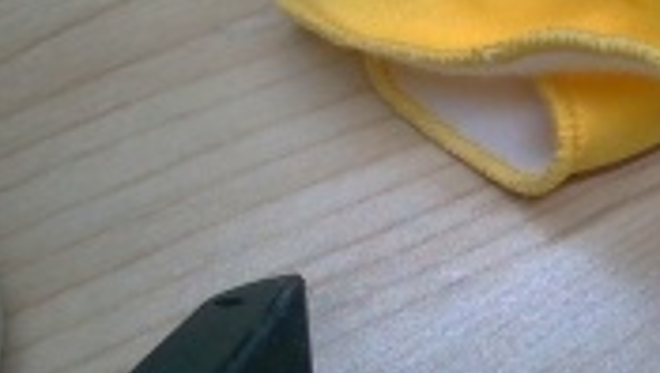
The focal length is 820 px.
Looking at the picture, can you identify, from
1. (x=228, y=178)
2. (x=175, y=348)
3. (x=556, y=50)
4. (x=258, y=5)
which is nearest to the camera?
(x=175, y=348)

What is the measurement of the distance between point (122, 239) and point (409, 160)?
4.3 cm

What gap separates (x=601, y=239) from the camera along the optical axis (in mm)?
112

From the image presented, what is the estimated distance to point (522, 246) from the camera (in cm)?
11.4

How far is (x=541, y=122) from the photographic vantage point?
11.6 centimetres

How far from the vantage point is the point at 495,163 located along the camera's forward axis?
0.120 m

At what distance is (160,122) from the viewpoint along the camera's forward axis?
13.9 cm

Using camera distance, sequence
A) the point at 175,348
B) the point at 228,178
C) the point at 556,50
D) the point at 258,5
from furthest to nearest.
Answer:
the point at 258,5
the point at 228,178
the point at 556,50
the point at 175,348

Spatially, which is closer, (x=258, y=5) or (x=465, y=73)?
(x=465, y=73)

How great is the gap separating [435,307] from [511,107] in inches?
1.26

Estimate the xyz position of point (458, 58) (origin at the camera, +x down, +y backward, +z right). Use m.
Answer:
(-0.017, -0.113, 0.018)

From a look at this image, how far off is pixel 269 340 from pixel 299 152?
5.5 cm

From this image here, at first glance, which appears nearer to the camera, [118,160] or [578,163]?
[578,163]

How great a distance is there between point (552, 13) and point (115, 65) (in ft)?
0.239

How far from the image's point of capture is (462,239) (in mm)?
117

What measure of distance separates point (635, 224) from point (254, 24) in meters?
0.074

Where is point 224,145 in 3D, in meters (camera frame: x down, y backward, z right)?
(-0.006, -0.134, -0.015)

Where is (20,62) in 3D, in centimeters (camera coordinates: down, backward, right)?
(-2.0, -15.2, -4.9)

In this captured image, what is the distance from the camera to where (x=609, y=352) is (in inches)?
4.03

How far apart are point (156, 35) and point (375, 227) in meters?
0.056

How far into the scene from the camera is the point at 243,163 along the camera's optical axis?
0.432 ft

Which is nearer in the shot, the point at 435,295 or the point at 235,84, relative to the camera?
the point at 435,295

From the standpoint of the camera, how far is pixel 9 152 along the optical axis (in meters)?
0.140
